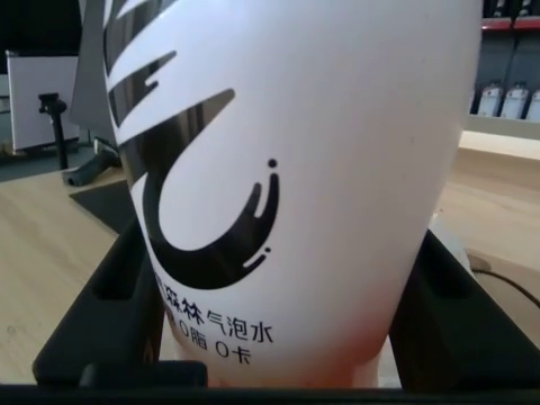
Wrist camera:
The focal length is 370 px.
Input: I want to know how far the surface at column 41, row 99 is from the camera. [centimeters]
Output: 88.4 centimeters
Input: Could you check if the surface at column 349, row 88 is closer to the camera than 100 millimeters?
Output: yep
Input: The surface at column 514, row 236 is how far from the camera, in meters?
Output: 0.484 meters
